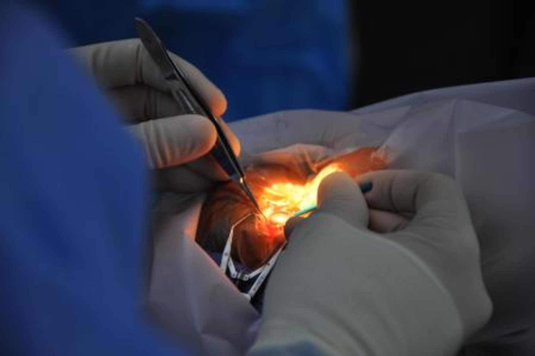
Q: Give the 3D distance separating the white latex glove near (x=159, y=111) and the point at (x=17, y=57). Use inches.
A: 5.5
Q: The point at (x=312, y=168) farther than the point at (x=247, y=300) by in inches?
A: 2.3
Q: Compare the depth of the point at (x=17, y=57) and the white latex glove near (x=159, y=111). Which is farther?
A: white latex glove near (x=159, y=111)
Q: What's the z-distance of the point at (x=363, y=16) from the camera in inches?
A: 19.3
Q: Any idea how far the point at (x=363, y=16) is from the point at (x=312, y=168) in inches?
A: 4.9
